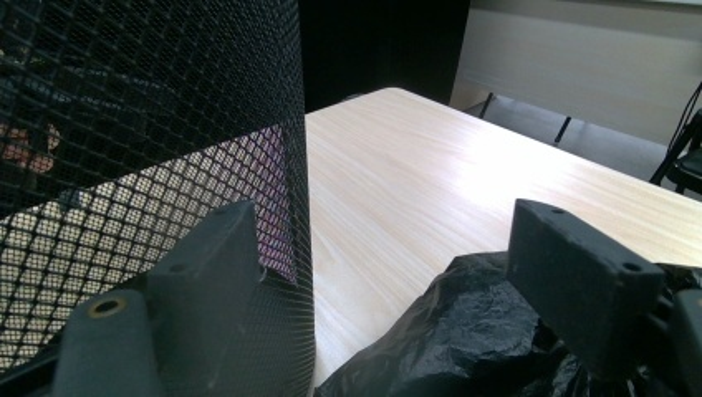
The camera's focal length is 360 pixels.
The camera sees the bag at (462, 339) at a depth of 6.9 in.
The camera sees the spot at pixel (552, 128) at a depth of 72.6 in.
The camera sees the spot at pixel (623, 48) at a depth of 48.9 in.
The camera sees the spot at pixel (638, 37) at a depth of 47.2 in.
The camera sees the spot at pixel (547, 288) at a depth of 3.3 in.
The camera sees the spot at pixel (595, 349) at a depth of 2.7 in.
